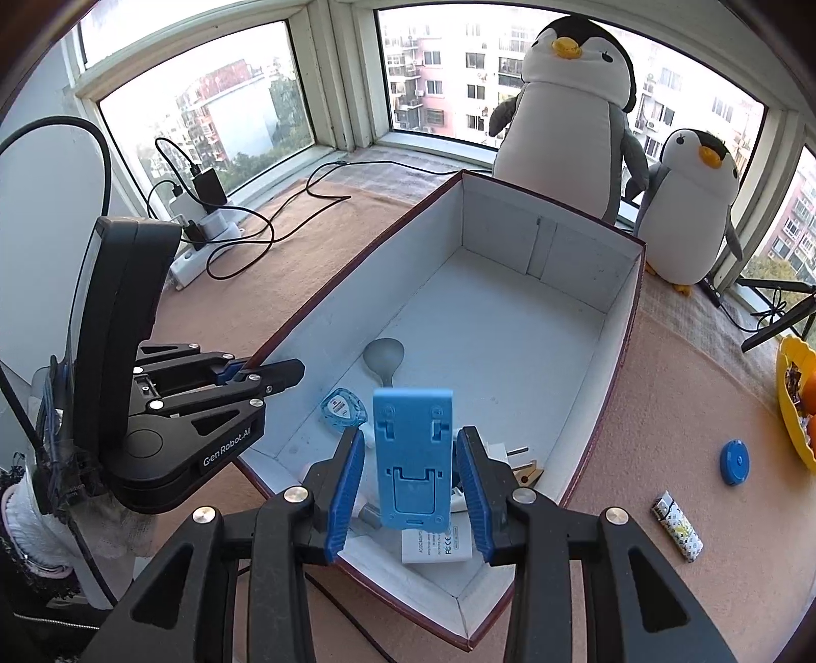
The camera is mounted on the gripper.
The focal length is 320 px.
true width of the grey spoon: 3.5 cm
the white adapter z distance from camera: 17.5 cm
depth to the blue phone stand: 12.1 cm
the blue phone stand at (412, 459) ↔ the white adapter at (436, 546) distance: 9.9 cm
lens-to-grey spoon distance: 27.6 cm
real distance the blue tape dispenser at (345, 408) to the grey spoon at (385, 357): 6.1 cm
